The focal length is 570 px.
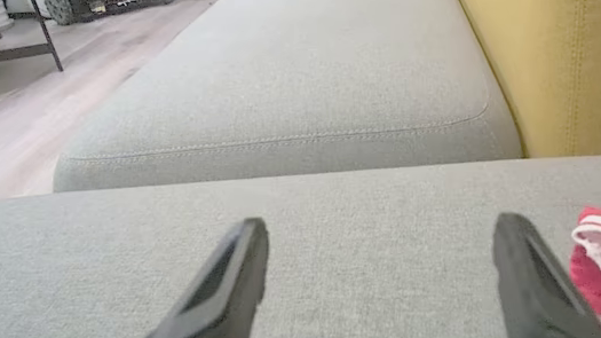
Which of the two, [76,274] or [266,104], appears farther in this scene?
[266,104]

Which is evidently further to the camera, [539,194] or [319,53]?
[319,53]

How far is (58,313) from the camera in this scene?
1.140 feet

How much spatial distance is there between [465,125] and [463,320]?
377 mm

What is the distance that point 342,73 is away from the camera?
707 mm

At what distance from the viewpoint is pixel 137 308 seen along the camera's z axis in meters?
0.334

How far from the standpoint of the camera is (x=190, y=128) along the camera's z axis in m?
0.680

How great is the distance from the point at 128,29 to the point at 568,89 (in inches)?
105.54

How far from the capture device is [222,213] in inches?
16.88

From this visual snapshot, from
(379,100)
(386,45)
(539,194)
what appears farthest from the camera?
(386,45)

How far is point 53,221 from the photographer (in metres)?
0.474

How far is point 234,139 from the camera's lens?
65.3 centimetres

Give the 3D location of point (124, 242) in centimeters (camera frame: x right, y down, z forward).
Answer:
(-12.3, 5.2, 41.4)

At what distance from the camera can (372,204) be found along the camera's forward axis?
398 mm

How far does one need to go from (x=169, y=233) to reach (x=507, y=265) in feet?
1.142

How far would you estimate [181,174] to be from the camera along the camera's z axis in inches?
25.95

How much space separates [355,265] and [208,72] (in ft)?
1.678

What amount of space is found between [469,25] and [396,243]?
2.357ft

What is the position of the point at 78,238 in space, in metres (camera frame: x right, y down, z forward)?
(-0.161, 0.052, 0.434)

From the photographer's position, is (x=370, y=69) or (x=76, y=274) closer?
(x=76, y=274)

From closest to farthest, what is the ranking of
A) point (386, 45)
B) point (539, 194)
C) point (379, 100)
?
1. point (539, 194)
2. point (379, 100)
3. point (386, 45)

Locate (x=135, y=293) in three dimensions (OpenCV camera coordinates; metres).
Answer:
(-0.098, 0.075, 0.350)

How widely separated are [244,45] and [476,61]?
1.119 feet
